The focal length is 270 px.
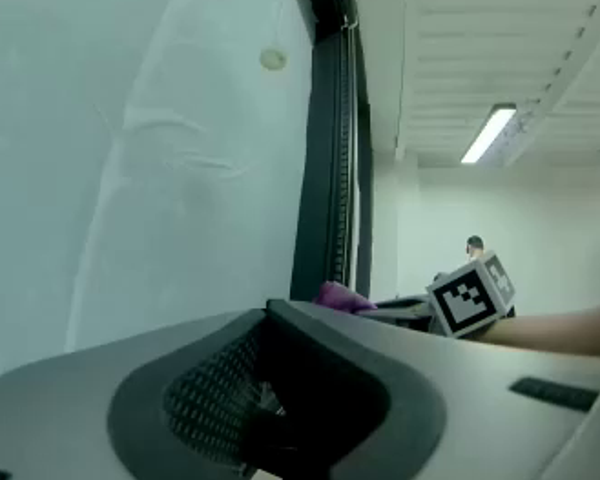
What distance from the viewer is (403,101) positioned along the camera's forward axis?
2.291m

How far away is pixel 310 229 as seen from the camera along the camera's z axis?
51.5 cm

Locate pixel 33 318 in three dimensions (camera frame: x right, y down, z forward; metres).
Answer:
(-0.119, 0.044, 0.094)

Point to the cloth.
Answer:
(343, 298)

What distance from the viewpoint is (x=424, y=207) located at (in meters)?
3.434

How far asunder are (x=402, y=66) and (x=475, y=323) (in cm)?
220.2

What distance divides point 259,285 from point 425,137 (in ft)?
11.627

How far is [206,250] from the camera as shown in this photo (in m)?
0.236

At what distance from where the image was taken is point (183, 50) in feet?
0.537

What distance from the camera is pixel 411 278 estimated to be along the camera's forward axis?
10.633 feet

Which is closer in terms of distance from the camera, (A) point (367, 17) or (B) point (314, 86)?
(B) point (314, 86)

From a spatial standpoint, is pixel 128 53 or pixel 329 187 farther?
pixel 329 187

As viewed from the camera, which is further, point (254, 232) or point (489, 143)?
point (489, 143)

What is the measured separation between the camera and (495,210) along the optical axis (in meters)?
3.366

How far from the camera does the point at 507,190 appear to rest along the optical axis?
338.5cm

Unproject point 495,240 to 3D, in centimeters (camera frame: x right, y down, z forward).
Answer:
(255.2, 9.6, 333.1)

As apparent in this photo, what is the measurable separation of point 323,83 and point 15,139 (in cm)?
59.6

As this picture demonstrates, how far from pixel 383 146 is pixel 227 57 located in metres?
3.276
